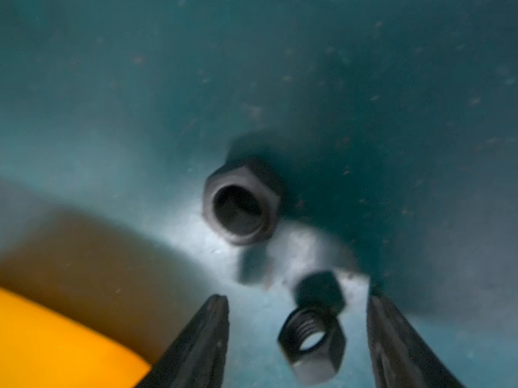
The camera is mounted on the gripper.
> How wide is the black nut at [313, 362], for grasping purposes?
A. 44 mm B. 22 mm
B
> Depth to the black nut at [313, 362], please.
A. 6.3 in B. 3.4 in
B
